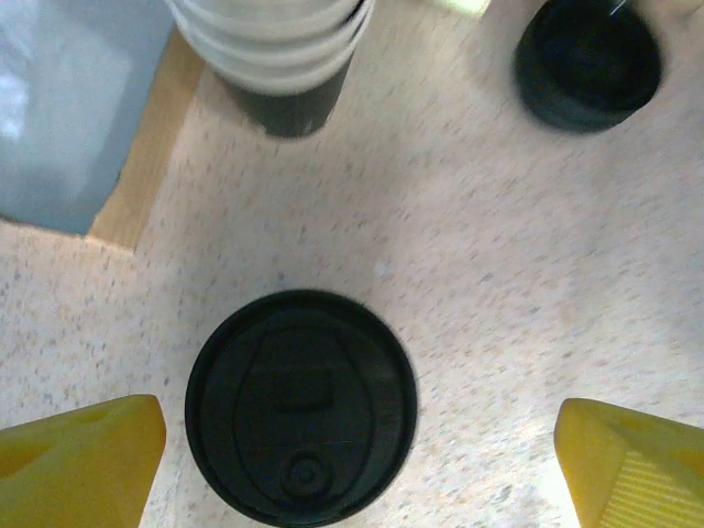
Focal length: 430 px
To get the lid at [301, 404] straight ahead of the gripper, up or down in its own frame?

down

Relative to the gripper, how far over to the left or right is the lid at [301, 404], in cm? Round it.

left: 2

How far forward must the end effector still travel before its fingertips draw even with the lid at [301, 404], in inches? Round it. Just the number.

2

